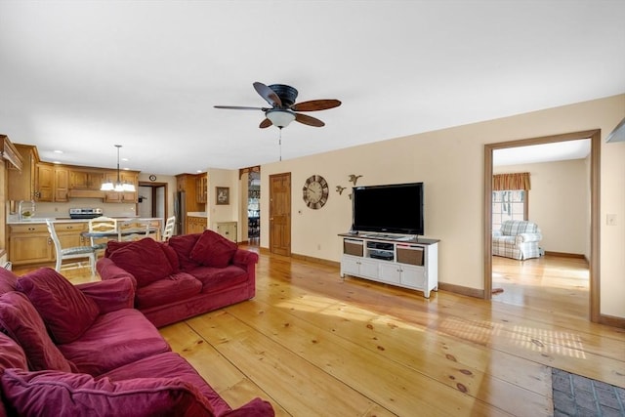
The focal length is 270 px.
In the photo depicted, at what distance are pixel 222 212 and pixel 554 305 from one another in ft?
24.5

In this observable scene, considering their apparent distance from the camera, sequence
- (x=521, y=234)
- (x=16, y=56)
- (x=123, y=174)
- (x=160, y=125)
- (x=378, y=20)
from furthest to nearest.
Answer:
(x=123, y=174), (x=521, y=234), (x=160, y=125), (x=16, y=56), (x=378, y=20)

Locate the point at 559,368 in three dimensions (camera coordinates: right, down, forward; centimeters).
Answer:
(192, 125, 214)

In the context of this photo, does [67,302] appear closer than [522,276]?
Yes

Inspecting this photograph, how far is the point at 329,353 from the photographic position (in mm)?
2369

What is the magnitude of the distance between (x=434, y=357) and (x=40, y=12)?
3.60 metres

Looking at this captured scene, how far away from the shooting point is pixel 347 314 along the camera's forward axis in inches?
125

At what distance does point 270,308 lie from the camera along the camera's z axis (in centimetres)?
335

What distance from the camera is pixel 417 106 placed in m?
3.10

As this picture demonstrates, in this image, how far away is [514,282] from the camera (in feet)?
14.6

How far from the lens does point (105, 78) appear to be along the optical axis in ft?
7.88

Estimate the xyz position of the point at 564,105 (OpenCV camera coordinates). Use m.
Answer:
(2.79, -1.14, 3.04)

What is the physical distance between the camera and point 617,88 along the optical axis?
262 centimetres

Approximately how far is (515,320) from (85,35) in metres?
4.58

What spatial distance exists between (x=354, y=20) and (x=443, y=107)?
1897 millimetres

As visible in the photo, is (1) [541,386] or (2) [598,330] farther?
(2) [598,330]

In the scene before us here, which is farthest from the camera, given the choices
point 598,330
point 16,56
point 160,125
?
point 160,125

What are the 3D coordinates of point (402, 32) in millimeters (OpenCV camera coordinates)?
(590, -1148, 1791)

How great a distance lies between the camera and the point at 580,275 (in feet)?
15.8

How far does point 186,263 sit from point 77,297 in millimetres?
1633

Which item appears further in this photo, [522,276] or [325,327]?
[522,276]

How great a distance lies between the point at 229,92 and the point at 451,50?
1.96m

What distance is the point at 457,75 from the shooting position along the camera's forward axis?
7.75ft
